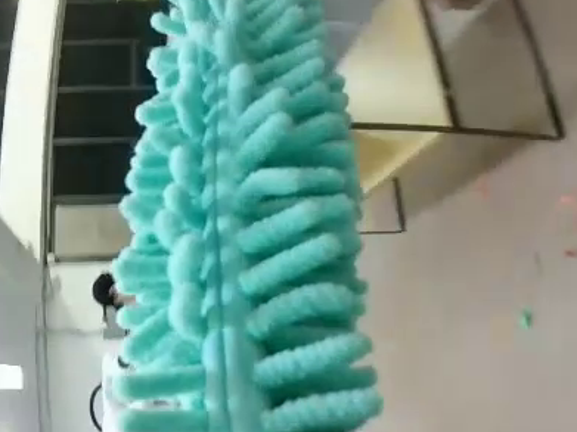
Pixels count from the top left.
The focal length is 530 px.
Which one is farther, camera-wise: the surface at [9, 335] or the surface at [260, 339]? The surface at [9, 335].
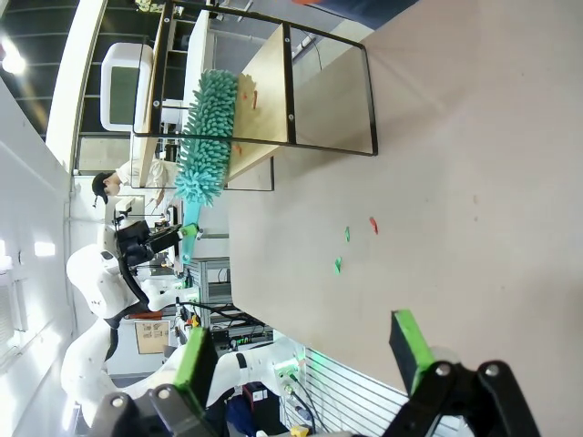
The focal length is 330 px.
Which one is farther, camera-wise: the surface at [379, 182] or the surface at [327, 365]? The surface at [327, 365].
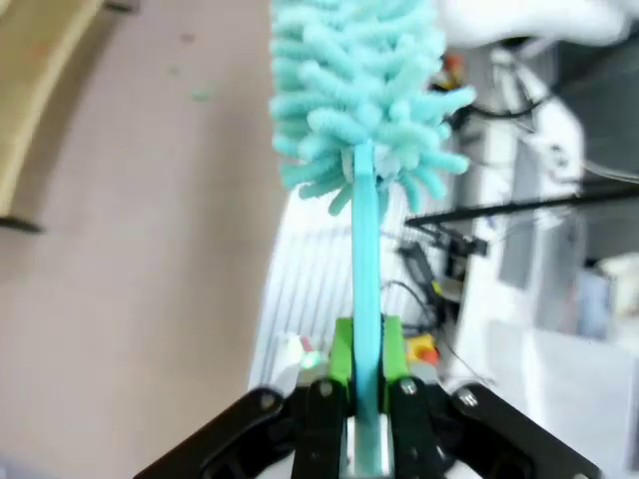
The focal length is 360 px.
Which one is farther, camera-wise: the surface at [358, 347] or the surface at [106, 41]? The surface at [106, 41].
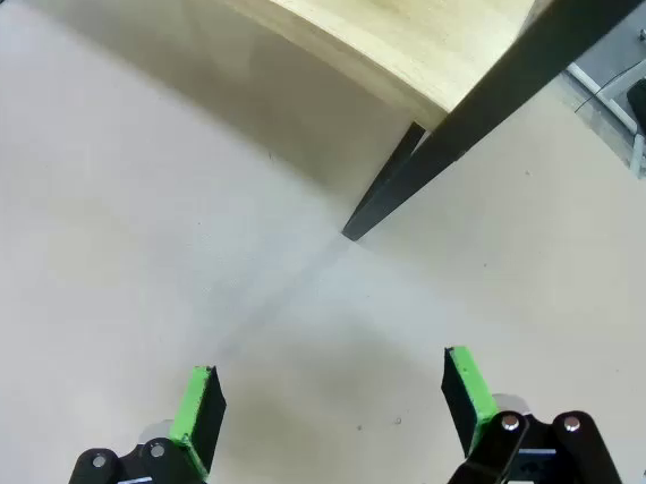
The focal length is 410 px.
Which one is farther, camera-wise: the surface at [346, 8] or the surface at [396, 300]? The surface at [396, 300].
